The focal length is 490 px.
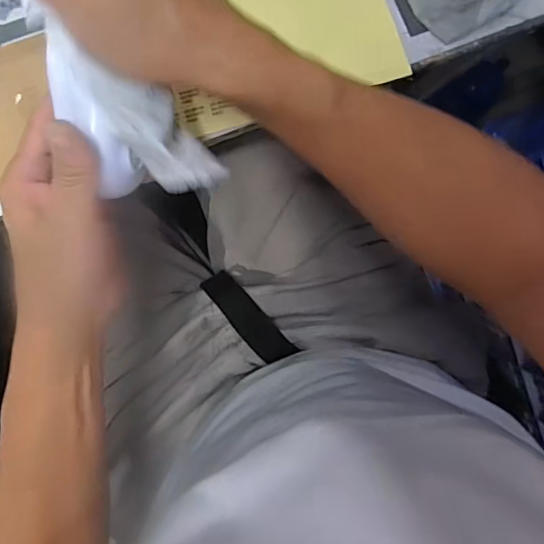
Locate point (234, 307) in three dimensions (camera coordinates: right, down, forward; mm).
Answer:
(-43, 31, 519)

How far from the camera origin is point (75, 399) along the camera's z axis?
0.316 m

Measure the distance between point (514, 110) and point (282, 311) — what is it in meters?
0.639

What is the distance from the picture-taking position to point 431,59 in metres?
0.376

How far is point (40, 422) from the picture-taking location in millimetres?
308

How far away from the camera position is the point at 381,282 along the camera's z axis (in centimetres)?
50.9

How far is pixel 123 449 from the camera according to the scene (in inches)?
20.22

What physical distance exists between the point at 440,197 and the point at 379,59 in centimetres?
14.3

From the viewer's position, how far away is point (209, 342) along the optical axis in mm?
505

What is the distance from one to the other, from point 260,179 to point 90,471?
0.315 m

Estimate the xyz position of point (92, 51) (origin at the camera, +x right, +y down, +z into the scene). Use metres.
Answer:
(-0.092, -0.112, 0.226)

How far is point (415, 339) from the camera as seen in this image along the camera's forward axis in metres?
0.517

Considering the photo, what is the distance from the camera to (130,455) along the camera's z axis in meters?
0.508

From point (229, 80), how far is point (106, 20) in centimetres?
6.8

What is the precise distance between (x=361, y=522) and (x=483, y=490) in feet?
0.174

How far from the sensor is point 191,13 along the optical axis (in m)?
0.218

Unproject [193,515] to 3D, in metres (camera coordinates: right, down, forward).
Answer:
(-0.048, 0.135, 0.304)
